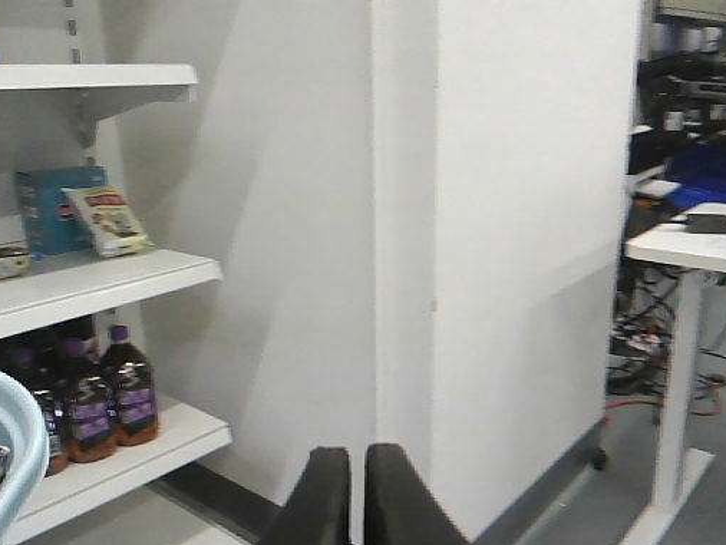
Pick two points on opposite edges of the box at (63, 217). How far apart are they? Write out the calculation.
Actual span ≈ 14.5 cm
Edge pixels: (59, 170), (66, 251)
Span in the image = sqrt((66 - 59)^2 + (251 - 170)^2) = 81 px
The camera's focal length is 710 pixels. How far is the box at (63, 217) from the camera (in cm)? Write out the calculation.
Depth = focal length * actual span / span in the image = 710 * 14.5 / 81 = 127.1 cm
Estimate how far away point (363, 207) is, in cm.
119.0
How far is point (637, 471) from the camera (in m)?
1.948
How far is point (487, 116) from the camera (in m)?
1.182
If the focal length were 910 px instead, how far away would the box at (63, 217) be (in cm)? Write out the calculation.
Depth = focal length * actual span / span in the image = 910 * 14.5 / 81 = 162.9 cm
